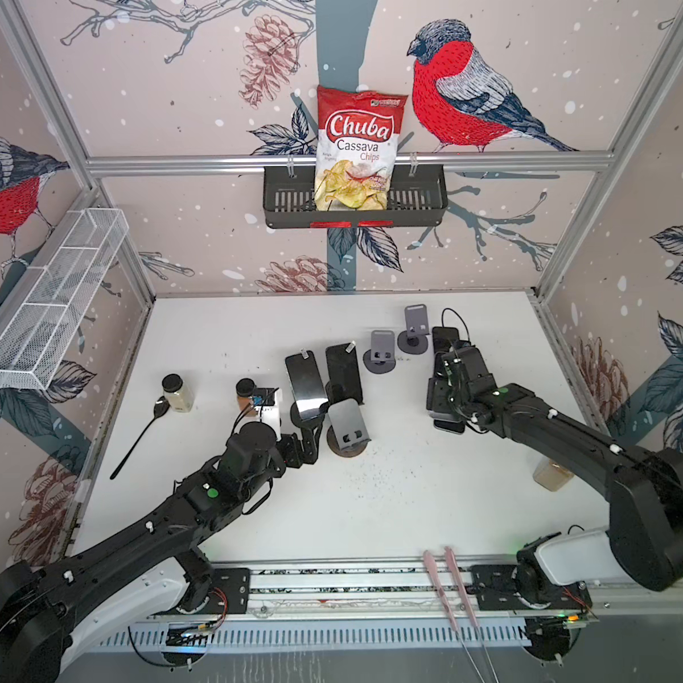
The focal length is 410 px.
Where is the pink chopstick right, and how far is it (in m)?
(450, 558), 0.795 m
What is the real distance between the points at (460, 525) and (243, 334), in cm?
69.9
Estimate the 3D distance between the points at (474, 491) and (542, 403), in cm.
33.9
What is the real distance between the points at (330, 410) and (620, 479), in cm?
53.3
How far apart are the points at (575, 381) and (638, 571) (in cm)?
72.5
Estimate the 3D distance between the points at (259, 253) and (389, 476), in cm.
69.0
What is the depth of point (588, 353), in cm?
107.1
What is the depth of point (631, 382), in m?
0.929
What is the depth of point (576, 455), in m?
0.515
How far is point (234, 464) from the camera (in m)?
0.599
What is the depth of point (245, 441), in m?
0.602
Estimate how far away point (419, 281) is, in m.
1.258
